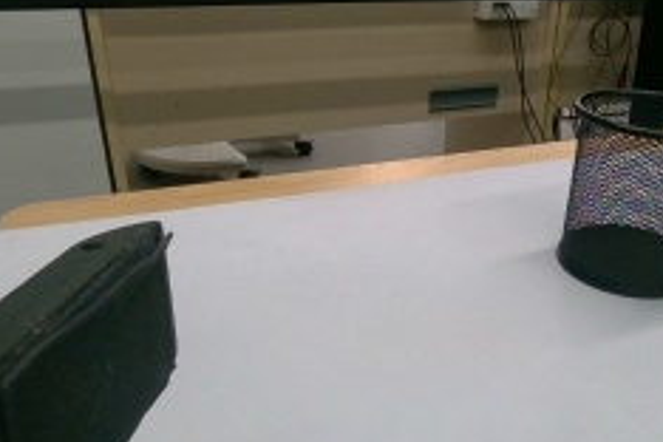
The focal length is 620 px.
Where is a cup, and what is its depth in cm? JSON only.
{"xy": [655, 134], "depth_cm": 30.4}
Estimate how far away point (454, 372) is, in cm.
28.4
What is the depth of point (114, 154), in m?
1.391
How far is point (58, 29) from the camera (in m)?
1.238
